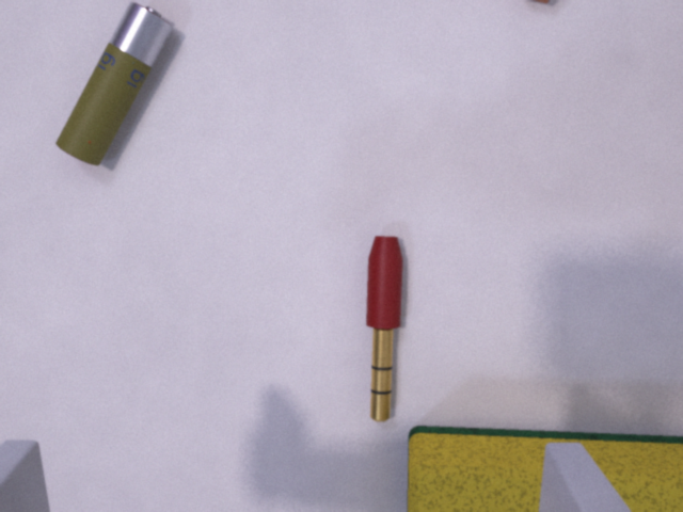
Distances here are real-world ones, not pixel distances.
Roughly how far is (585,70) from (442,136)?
0.047 meters

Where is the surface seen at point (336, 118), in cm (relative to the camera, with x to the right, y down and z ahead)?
(-0.2, -4.3, 19.7)

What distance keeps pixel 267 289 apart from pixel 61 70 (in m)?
0.098

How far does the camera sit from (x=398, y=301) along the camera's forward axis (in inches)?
7.51

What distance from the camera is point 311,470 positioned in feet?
0.674

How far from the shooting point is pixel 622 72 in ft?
0.619

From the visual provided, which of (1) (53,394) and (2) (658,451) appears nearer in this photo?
(2) (658,451)

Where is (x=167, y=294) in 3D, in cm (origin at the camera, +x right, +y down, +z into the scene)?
(-5.8, 1.3, 20.6)

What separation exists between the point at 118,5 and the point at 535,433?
18.9 centimetres

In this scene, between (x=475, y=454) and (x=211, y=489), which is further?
(x=211, y=489)

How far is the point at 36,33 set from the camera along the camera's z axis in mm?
204

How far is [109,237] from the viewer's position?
0.206m

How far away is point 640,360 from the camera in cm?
19.4

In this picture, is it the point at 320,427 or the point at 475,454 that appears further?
the point at 320,427

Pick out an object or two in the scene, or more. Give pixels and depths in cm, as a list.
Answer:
- battery [114, 83]: 18.9 cm
- plug [383, 318]: 18.9 cm

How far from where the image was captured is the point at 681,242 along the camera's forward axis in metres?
0.190

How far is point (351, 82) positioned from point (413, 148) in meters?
0.028

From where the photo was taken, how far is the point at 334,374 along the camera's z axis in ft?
0.665
